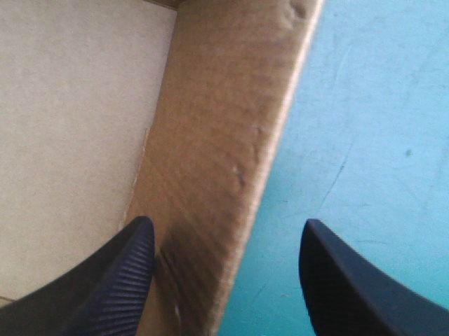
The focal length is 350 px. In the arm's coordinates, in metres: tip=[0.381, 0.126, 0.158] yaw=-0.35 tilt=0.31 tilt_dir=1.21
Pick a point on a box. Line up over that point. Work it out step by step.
Box: at (83, 62)
Going straight down, the gripper lands at: (227, 242)
Gap right in the image ≈ -0.077 m
Gap up in the image ≈ 0.074 m
Image right, in the arm's axes = (cos(yaw), sin(yaw)) = (cos(-0.35), sin(-0.35)) = (0.939, -0.343)
Image up, in the arm's axes = (-sin(yaw), cos(yaw)) = (0.343, 0.939)
Move = gap right * image right + gap up * image up = -0.077 * (0.939, -0.343) + 0.074 * (0.343, 0.939) = (-0.047, 0.096) m
Goal = tip + move = (0.381, 0.126) + (-0.047, 0.096) = (0.334, 0.222) m
Distance to move = sqrt((-0.047)^2 + 0.096^2) = 0.107 m
Already lined up (within 0.02 m)? 0.107 >= 0.02, so no
